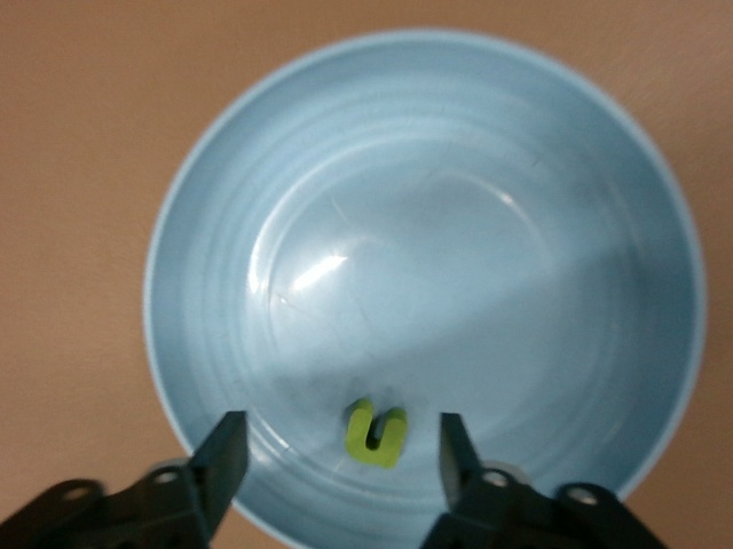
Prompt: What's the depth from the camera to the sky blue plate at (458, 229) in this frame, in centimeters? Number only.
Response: 17.6

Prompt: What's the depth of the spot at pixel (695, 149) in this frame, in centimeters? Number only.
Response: 17.2

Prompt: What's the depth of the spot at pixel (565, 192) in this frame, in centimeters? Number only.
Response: 16.6

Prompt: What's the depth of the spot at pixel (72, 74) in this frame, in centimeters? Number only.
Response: 18.7

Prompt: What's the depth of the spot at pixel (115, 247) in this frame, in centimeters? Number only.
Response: 19.3

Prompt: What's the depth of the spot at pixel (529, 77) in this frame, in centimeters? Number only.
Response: 15.1

